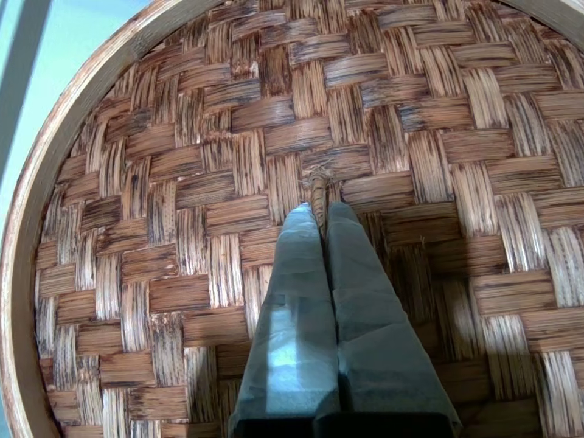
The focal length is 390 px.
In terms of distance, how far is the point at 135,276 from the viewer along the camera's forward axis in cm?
16.1

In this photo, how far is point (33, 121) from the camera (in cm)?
32.1

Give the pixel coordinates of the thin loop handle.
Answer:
[317,185]

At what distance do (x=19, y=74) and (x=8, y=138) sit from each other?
0.178 ft

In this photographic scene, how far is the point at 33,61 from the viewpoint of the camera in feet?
1.068

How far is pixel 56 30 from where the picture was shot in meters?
0.326

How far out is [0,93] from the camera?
319mm

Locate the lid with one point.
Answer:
(200,183)

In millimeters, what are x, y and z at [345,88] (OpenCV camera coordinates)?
(23, -56, 168)

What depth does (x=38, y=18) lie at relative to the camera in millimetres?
327

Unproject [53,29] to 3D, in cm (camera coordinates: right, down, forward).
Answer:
(-20.1, -16.0, 32.6)

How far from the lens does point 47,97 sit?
320mm

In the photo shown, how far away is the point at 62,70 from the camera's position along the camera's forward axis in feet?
1.053
